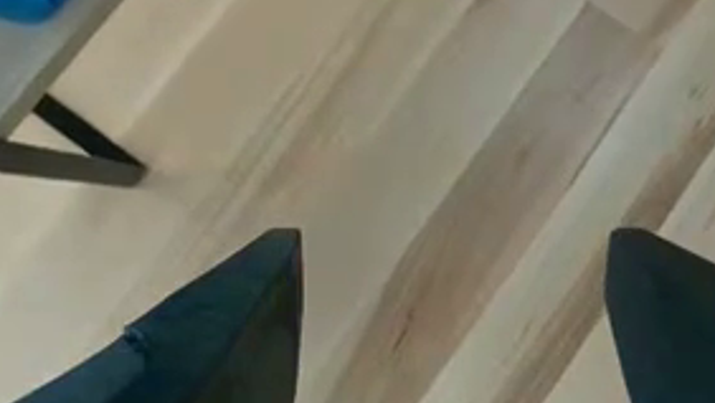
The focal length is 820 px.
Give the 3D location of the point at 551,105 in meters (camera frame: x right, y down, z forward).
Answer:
(0.091, -0.045, 0.380)

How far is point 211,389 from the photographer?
69 millimetres

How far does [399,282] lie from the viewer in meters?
0.375

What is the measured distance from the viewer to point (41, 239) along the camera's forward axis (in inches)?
14.91

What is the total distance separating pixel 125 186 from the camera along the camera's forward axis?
14.37 inches

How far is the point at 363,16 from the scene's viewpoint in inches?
15.16

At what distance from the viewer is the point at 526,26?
1.257 ft

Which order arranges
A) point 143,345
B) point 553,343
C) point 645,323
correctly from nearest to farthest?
point 143,345 → point 645,323 → point 553,343

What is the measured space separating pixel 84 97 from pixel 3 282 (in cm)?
9.0

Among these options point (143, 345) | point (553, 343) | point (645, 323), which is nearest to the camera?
point (143, 345)

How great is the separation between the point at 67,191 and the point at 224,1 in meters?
0.114

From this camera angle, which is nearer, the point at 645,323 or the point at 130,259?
the point at 645,323

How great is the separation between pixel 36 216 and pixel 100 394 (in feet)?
1.110

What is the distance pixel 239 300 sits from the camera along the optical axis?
83mm

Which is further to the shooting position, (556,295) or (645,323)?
(556,295)

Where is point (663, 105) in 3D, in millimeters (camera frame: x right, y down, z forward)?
(144, -46, 379)

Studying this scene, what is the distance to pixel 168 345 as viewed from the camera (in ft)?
0.241

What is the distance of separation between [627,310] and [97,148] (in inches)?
12.62

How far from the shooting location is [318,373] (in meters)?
0.372

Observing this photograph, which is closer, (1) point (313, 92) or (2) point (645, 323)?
(2) point (645, 323)

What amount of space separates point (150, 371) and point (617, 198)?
13.24 inches

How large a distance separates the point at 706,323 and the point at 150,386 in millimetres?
52

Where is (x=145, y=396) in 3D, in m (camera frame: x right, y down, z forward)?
(-0.016, 0.015, 0.065)
